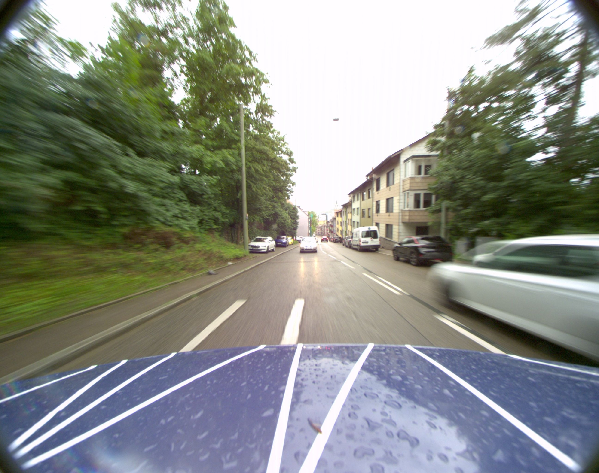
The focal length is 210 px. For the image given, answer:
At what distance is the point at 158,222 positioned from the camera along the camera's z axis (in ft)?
28.2

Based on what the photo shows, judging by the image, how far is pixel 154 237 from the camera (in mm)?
8333

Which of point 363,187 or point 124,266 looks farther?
point 363,187

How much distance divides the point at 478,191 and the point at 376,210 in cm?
1675

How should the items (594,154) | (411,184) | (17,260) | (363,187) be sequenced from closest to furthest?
1. (17,260)
2. (594,154)
3. (411,184)
4. (363,187)

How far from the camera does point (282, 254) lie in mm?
19541

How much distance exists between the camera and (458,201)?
12.2 meters

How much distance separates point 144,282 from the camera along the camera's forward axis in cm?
631

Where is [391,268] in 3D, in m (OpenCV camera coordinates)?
(4.48, 1.48, 10.42)

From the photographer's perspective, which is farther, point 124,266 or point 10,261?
point 124,266

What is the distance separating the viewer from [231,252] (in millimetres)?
12928

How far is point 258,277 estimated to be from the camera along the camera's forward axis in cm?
886

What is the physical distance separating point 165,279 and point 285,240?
22.7 m

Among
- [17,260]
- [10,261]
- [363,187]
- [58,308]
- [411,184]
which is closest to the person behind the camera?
[58,308]

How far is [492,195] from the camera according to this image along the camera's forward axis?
377 inches

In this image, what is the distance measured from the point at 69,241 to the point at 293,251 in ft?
60.3

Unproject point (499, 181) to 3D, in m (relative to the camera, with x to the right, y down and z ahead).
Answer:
(9.28, -2.69, 9.81)

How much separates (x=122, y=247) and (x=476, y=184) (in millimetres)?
15283

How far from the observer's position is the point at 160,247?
9046mm

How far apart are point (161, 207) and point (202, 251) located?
2.63 m

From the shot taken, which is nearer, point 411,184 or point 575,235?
point 575,235

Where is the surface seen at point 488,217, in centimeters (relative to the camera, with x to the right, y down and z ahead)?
(889, -99, 995)

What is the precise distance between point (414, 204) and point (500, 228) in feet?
32.0
